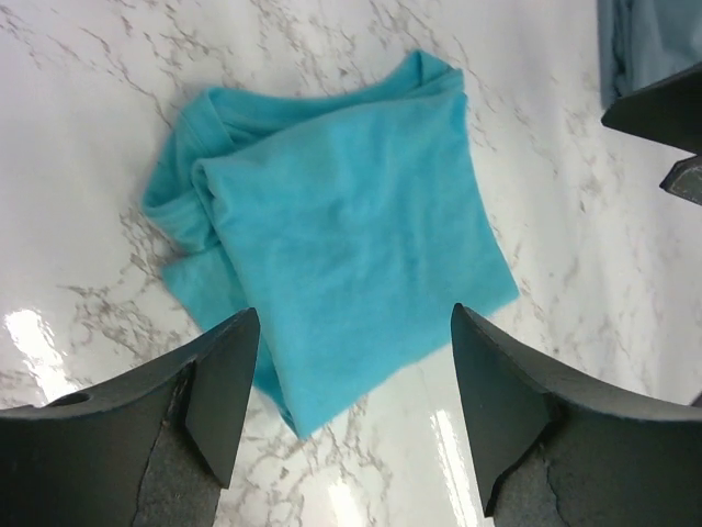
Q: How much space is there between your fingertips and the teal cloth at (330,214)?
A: 12.4 centimeters
